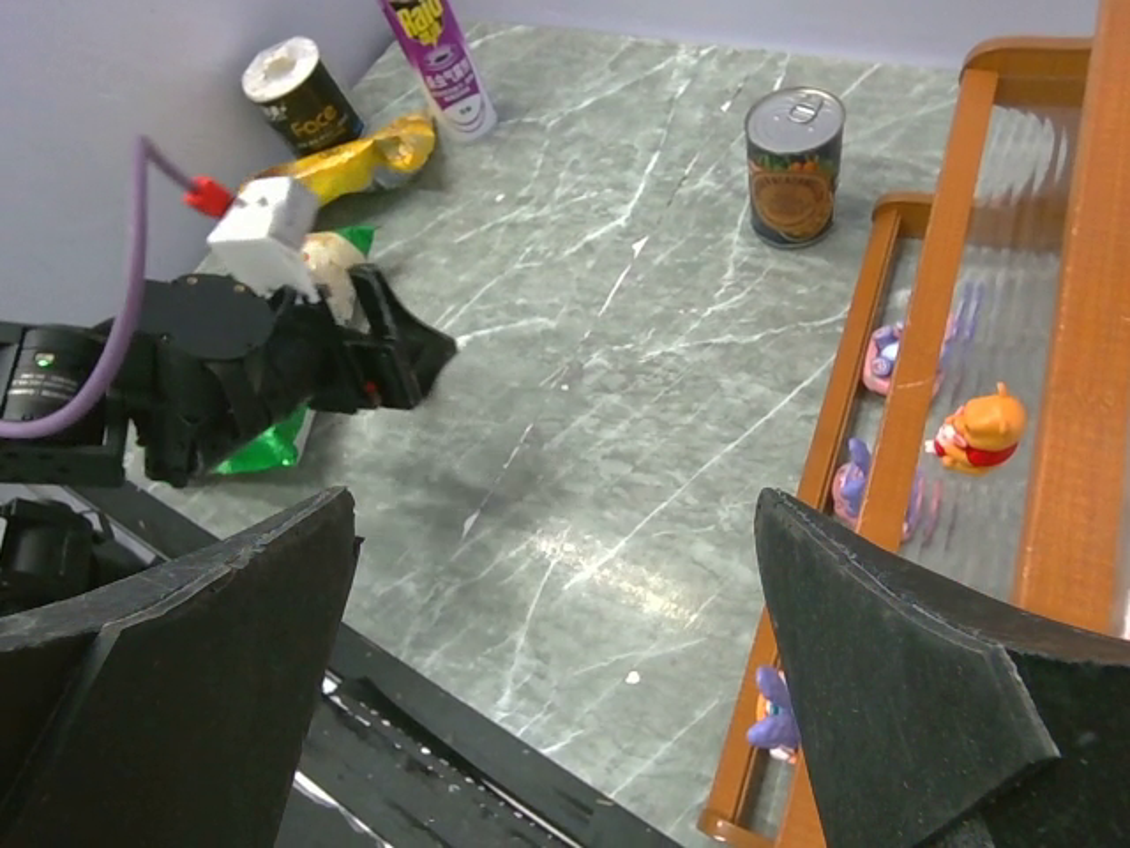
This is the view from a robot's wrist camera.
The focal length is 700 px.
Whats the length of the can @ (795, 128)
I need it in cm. Roughly 12.4 centimetres.
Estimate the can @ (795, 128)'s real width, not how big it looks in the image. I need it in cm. Somewhere near 6.9 centimetres.
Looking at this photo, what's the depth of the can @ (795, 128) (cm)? About 52.9 centimetres from the camera.
